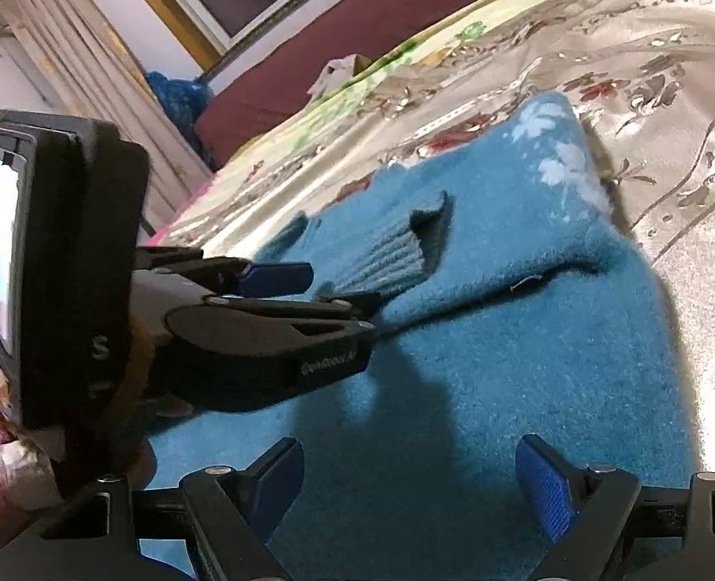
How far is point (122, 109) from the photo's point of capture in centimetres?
214.7

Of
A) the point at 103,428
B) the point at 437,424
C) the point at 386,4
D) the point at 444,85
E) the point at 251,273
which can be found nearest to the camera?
the point at 103,428

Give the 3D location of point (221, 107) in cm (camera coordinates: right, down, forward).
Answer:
(-66.7, -88.4, 221.4)

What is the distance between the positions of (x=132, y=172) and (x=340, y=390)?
0.16 metres

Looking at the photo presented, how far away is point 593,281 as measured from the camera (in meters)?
0.18

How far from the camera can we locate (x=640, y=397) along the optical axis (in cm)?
13.2

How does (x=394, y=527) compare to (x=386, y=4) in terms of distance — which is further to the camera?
(x=386, y=4)

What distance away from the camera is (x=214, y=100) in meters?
2.24

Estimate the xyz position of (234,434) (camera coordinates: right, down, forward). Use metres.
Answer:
(-0.073, 0.082, 0.274)

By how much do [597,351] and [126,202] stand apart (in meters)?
0.15

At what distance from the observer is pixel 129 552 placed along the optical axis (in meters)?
0.06

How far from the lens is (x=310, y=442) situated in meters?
0.22

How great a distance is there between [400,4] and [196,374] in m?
2.00

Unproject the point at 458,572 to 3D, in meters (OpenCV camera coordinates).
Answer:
(0.029, 0.085, 0.130)

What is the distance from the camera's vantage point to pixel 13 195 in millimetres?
92

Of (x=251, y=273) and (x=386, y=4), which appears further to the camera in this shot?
(x=386, y=4)

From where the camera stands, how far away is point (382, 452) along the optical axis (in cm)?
19.0

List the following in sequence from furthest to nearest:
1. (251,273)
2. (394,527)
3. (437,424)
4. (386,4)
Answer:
(386,4) → (251,273) → (437,424) → (394,527)

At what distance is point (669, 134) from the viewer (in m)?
0.23

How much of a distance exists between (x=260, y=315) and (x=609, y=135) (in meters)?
0.24

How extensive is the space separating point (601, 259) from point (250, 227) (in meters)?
0.51

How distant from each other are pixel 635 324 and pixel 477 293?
77 mm

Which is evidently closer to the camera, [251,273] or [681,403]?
[681,403]
